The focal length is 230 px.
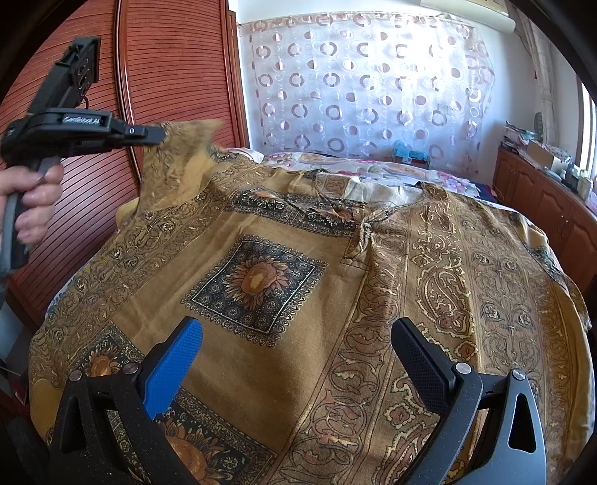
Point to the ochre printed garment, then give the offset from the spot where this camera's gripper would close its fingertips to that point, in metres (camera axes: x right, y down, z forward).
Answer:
(284,299), offset (-0.011, -0.002, 0.049)

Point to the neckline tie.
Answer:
[368,224]

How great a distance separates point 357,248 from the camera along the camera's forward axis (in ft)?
0.707

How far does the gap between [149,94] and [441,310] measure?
1058 millimetres

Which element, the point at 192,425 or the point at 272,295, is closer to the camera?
the point at 192,425

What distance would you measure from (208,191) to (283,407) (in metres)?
0.300

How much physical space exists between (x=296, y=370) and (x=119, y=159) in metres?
0.911

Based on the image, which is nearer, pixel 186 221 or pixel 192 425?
pixel 192 425

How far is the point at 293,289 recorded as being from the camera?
0.607 feet

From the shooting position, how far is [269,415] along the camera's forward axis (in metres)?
0.107

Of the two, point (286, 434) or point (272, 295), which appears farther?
point (272, 295)

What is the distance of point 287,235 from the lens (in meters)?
0.242

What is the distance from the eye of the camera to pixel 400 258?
20.0 centimetres

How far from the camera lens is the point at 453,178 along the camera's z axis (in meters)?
1.062

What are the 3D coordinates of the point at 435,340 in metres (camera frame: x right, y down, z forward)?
(0.099, 0.061, 0.134)

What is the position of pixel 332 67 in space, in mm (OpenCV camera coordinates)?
(301, -1562, 1441)

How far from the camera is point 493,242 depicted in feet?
0.674

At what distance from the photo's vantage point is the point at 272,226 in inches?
10.09

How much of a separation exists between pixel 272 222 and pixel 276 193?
0.079 meters
